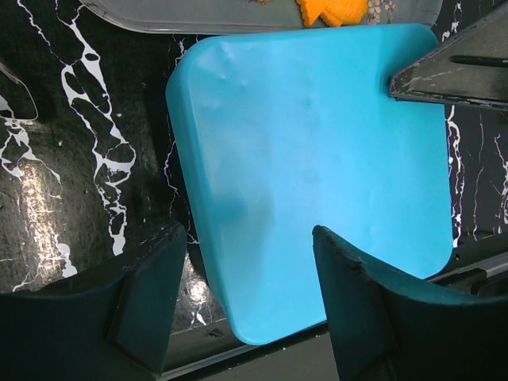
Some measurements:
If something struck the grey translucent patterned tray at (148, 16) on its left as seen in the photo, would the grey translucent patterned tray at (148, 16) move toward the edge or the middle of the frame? the middle
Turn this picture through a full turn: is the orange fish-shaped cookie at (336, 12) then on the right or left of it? right
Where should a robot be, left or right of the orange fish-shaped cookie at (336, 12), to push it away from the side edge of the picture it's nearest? right
